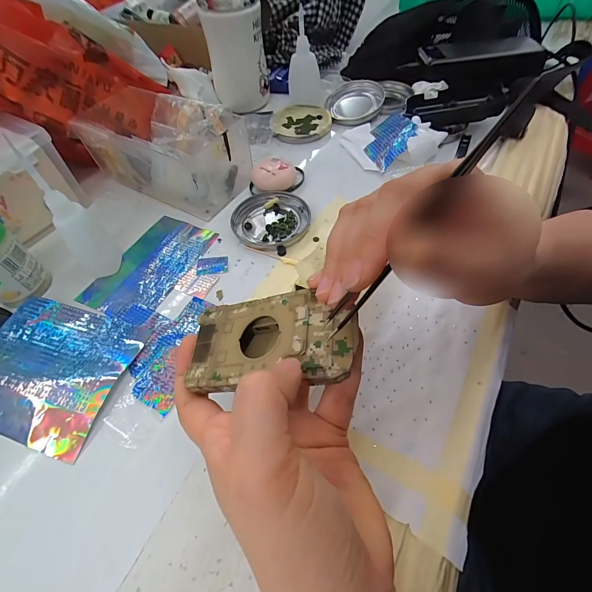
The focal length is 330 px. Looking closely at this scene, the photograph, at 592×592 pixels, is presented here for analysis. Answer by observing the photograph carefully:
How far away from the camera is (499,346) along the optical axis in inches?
9.72

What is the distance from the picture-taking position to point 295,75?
442mm

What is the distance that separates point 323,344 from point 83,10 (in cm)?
43.2

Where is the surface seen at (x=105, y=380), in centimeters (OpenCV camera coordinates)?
(-14.3, 6.3, 24.8)

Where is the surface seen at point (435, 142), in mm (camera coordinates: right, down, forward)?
(153, -168, 363)

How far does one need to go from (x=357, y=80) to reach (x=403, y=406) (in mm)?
443

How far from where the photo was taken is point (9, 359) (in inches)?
10.16

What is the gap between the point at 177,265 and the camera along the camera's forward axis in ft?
1.04

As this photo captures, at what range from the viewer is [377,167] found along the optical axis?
0.37 metres

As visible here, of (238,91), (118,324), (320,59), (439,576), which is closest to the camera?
(439,576)

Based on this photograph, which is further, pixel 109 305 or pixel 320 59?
pixel 320 59

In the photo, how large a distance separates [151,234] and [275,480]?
306 millimetres

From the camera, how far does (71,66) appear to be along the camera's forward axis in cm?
33.0

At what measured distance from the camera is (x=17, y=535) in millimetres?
200

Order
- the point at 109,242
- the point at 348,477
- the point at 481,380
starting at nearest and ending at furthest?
the point at 348,477 → the point at 481,380 → the point at 109,242

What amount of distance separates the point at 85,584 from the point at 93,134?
1.206 feet

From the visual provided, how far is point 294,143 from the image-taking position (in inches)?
16.60

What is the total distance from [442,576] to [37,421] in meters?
0.27

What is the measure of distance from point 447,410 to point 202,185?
29.4 cm

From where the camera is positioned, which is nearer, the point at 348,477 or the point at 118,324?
the point at 348,477

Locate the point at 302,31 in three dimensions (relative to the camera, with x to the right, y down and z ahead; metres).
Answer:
(0.008, -0.326, 0.407)

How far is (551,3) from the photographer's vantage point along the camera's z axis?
0.57 metres

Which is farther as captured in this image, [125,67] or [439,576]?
[125,67]
